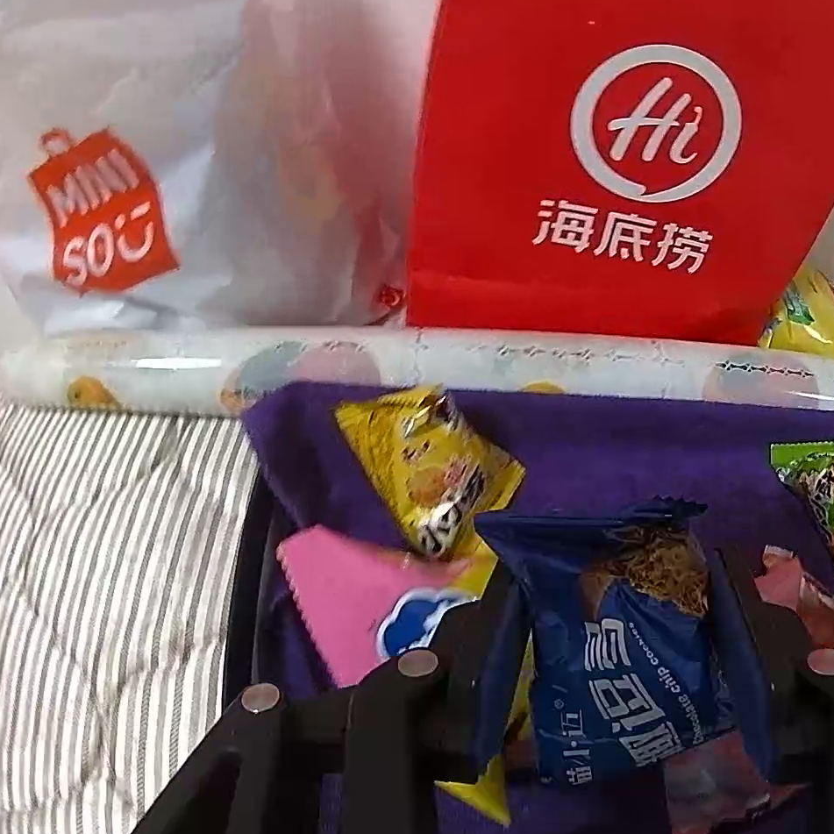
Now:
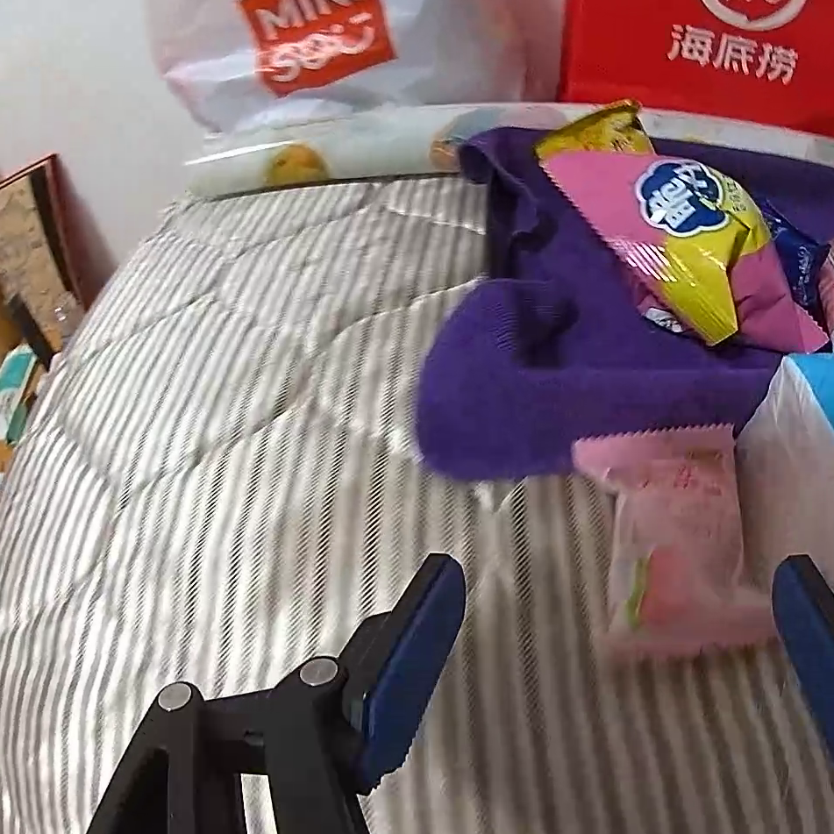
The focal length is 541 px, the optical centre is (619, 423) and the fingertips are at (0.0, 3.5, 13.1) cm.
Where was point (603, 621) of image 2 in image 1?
out of view
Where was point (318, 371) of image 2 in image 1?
[110, 737]
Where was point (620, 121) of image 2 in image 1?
[415, 419]
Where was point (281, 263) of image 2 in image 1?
[74, 552]
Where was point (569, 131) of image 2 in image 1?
[366, 405]
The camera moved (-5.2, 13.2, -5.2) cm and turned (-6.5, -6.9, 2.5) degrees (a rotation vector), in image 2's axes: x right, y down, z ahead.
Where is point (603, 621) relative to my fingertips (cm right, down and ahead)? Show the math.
In image 1: out of view, so can't triangulate
Depth ≈ 14.7 cm
Right of the camera ≈ -0.4 cm
Down from the camera ≈ 5.7 cm
Offset = (right, down, depth) - fingertips = (-0.4, 5.7, 14.7) - (0.0, 3.5, 13.1) = (-0.4, 2.2, 1.6) cm
Would the fingertips close on that exact spot? no
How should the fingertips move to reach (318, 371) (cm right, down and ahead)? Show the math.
In image 1: (110, 737)
Lens distortion: too large to triangulate
Depth ≈ 19.0 cm
Right of the camera ≈ -11.9 cm
Down from the camera ≈ -2.1 cm
Offset = (right, down, depth) - fingertips = (-11.9, -2.1, 19.0) - (0.0, 3.5, 13.1) = (-11.9, -5.6, 5.9) cm
Would the fingertips close on that exact spot? no
